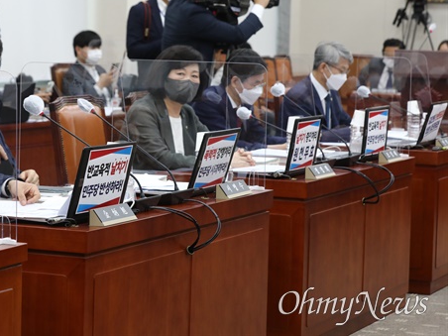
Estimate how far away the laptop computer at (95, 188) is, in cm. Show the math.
Edge pixels: (105, 145), (87, 221)
True size ~ 18.0 cm
Size in the image = sqrt((105 - 87)**2 + (221 - 145)**2) = 78 px
Focal length ~ 2040 px
Distance = focal length * true size / size in the image = 2040 * 18.0 / 78 = 470.8 cm
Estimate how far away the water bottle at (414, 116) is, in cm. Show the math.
Edge pixels: (414, 100), (414, 137)
True size ~ 16.8 cm
Size in the image = 137 - 100 = 37 px
Distance = focal length * true size / size in the image = 2040 * 16.8 / 37 = 926.3 cm
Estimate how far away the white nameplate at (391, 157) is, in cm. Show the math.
Edge pixels: (378, 159), (400, 153)
True size ~ 9.0 cm
Size in the image = sqrt((400 - 378)**2 + (159 - 153)**2) = 23 px
Distance = focal length * true size / size in the image = 2040 * 9.0 / 23 = 798.3 cm
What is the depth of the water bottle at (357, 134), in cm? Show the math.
Edge pixels: (358, 109), (354, 153)
True size ~ 16.8 cm
Size in the image = sqrt((358 - 354)**2 + (153 - 109)**2) = 44 px
Distance = focal length * true size / size in the image = 2040 * 16.8 / 44 = 778.9 cm
